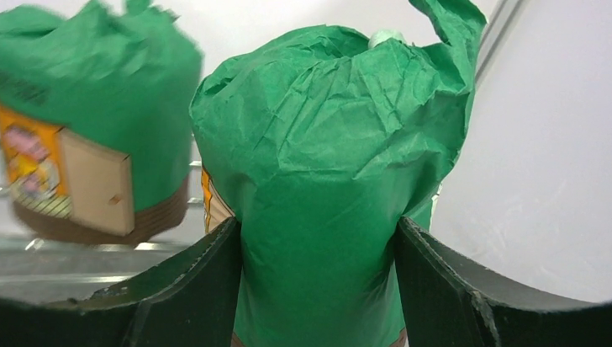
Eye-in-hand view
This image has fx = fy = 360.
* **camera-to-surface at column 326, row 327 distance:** 0.126m
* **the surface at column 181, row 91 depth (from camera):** 0.217m
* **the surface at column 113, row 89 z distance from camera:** 0.181m
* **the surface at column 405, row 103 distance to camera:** 0.101m
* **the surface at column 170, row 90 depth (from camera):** 0.208m
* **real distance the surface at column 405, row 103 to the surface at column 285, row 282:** 0.067m
